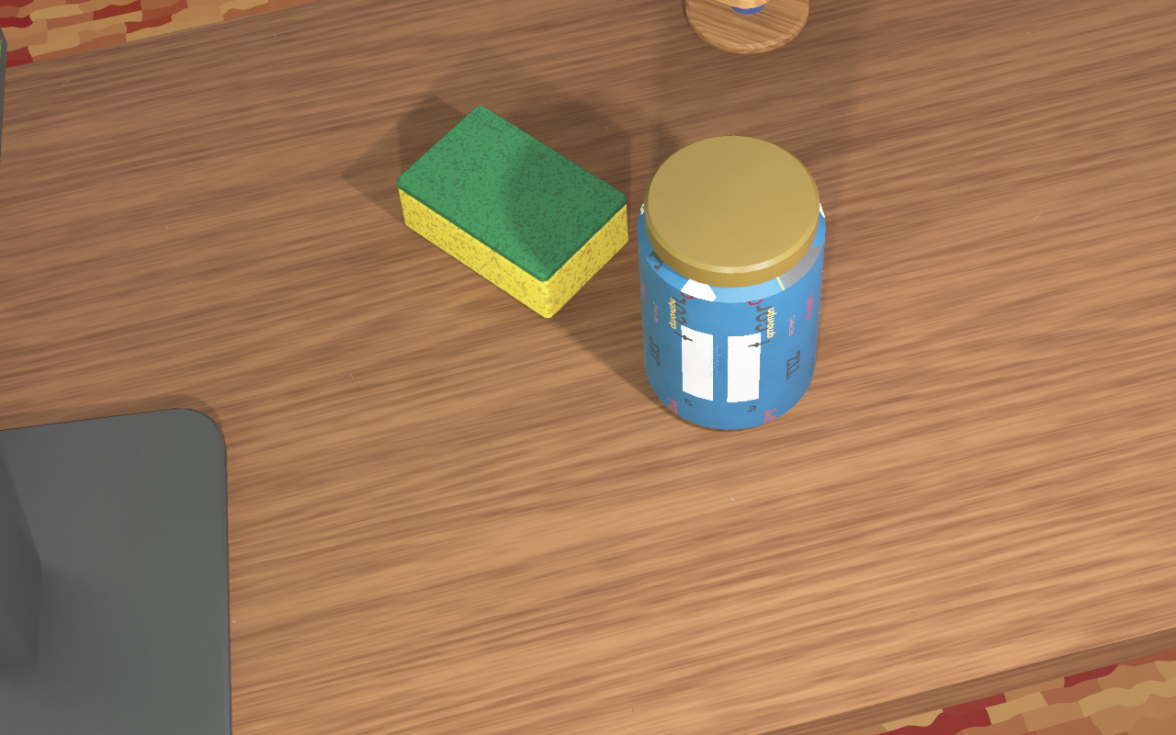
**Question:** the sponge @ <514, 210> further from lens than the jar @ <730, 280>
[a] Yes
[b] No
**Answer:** [a] Yes

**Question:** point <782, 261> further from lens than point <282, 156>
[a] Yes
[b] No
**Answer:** [b] No

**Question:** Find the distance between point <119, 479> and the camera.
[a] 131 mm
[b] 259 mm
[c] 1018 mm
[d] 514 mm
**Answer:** [c] 1018 mm

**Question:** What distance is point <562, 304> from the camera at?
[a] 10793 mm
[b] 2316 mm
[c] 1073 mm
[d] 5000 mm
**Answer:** [c] 1073 mm

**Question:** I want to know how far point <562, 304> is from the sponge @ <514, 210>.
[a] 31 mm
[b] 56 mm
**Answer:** [b] 56 mm

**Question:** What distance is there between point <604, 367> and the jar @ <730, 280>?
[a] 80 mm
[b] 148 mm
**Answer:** [b] 148 mm

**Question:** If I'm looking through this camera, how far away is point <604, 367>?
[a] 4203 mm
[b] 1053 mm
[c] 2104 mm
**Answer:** [b] 1053 mm

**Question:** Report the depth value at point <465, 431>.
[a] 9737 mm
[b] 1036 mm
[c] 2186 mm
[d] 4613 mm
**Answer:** [b] 1036 mm

